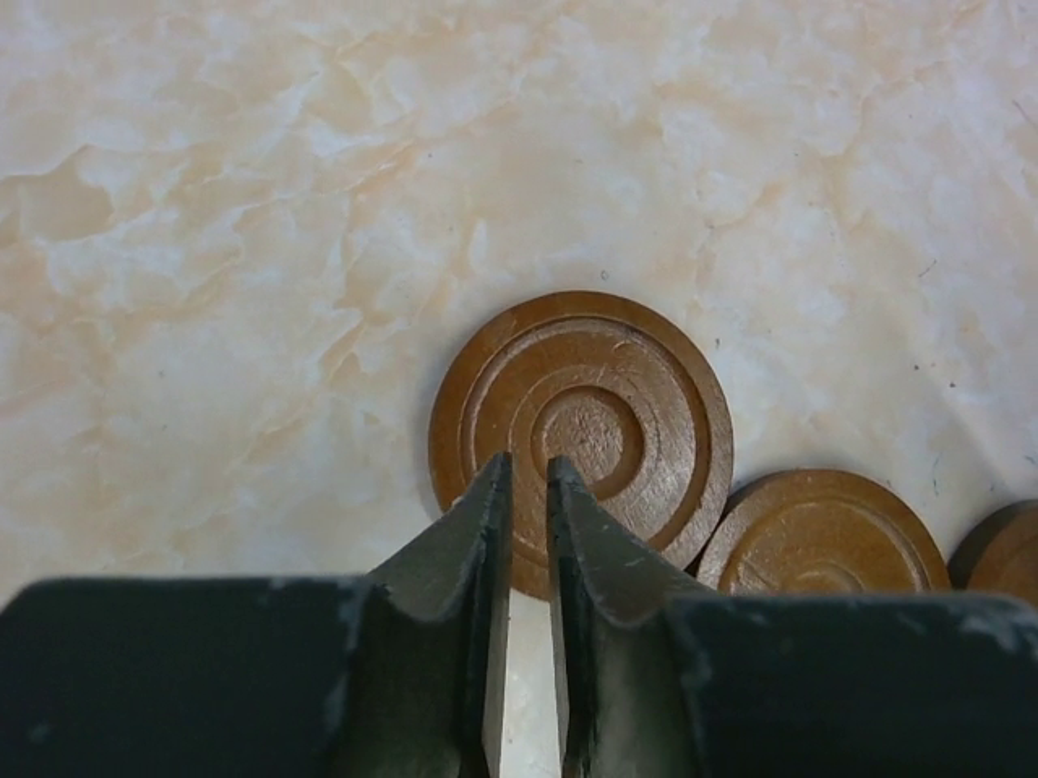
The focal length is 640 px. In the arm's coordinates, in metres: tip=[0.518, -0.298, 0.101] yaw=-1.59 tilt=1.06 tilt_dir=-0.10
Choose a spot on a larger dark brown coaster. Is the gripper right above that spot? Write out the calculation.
Larger dark brown coaster: pixel (586, 376)
Where the gripper would land: (502, 482)
Offset right in the picture ≈ 0.029 m
Offset up in the picture ≈ 0.038 m
Picture right, in the arm's axes = (cos(yaw), sin(yaw)) = (cos(-1.59), sin(-1.59)) = (-0.019, -1.000)
Picture up, in the arm's axes = (-sin(yaw), cos(yaw)) = (1.000, -0.019)
Move = offset right × picture right + offset up × picture up = 0.029 × (-0.019, -1.000) + 0.038 × (1.000, -0.019) = (0.037, -0.030) m
Goal = tip + move = (0.518, -0.298) + (0.037, -0.030) = (0.555, -0.328) m
Distance to move = √(0.037² + (-0.030)²) = 0.048 m
Lined up (within 0.02 m)? 0.048 ≥ 0.02, so no
